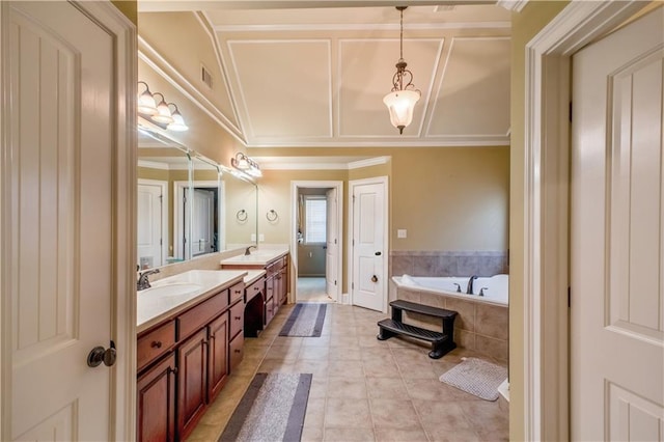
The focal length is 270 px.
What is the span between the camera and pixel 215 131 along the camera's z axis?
3066mm

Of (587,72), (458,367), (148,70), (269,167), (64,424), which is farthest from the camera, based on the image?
(269,167)

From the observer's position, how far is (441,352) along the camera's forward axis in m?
2.76

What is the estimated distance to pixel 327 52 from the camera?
2.93 meters

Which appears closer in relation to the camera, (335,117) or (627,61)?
(627,61)

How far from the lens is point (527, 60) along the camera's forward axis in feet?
3.75

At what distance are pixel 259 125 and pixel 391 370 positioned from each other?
3391 mm

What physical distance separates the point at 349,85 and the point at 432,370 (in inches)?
126

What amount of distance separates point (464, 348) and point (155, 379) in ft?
9.27

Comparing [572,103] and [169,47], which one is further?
[169,47]

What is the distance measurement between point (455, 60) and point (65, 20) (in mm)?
3274

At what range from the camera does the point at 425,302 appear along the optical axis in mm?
3221

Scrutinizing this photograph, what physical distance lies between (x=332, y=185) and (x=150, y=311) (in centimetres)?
346

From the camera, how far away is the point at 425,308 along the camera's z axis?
310cm

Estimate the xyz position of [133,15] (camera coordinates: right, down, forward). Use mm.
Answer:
(-807, -837, 1104)

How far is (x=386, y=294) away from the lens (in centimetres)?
401

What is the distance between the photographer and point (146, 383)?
4.09 ft

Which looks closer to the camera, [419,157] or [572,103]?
[572,103]

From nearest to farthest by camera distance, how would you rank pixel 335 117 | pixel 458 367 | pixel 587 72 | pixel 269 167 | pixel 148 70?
pixel 587 72 < pixel 148 70 < pixel 458 367 < pixel 335 117 < pixel 269 167

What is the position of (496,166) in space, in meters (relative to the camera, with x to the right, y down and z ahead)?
(2.42, -0.80, 4.00)

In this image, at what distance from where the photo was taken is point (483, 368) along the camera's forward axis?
8.20 feet

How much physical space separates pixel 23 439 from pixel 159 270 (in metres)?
1.44

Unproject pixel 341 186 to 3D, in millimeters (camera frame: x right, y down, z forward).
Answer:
(164, -577, 4516)
